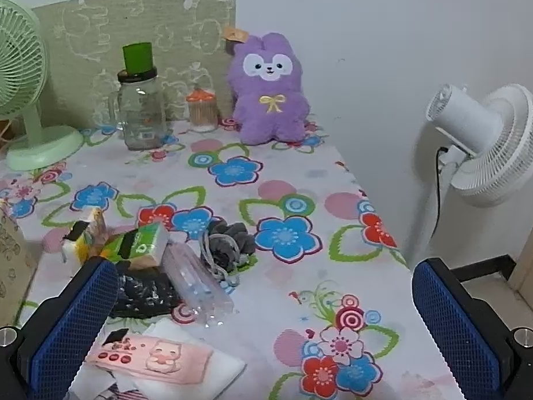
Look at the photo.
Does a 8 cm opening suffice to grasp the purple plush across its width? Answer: No
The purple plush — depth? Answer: Around 62.5 cm
